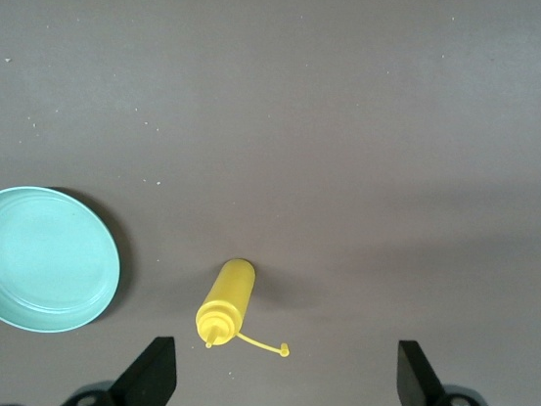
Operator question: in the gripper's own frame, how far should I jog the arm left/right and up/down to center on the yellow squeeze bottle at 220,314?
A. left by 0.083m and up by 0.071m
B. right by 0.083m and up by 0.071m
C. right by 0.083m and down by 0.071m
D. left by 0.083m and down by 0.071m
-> D
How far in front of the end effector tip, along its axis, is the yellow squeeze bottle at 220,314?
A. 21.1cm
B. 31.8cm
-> A
